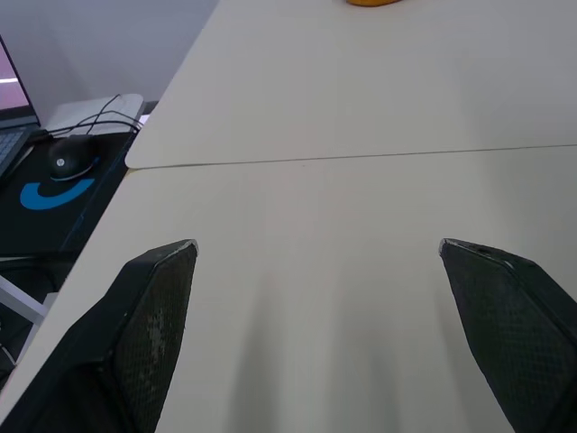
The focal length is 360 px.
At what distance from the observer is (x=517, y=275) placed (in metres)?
0.070

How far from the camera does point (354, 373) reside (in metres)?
0.129

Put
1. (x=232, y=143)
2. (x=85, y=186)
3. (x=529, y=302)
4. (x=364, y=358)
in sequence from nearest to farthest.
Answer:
(x=529, y=302), (x=364, y=358), (x=232, y=143), (x=85, y=186)

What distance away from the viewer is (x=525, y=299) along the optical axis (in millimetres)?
66

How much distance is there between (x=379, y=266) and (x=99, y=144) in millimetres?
516

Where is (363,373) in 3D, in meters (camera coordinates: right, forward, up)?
(0.027, 0.128, -0.057)

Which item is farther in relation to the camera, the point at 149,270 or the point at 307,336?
the point at 307,336

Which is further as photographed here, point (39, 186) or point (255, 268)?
point (39, 186)

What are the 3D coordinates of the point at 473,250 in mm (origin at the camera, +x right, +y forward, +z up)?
(45, 86, -8)

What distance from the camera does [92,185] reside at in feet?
1.528

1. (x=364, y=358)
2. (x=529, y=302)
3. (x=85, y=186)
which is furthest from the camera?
(x=85, y=186)

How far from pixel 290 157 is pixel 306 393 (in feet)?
0.459

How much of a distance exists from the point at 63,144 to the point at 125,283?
0.539 metres

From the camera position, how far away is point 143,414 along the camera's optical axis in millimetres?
65

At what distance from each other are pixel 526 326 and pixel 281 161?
17.5 centimetres

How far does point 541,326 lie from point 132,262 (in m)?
0.080

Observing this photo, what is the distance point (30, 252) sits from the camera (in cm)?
39.6

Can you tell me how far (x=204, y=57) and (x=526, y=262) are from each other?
0.357 m

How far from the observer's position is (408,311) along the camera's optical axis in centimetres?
14.0

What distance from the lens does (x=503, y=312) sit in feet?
0.237

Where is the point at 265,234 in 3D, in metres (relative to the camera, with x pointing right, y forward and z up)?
(-0.012, 0.181, -0.009)

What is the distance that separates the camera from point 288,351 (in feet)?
0.452

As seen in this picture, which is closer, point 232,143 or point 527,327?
point 527,327
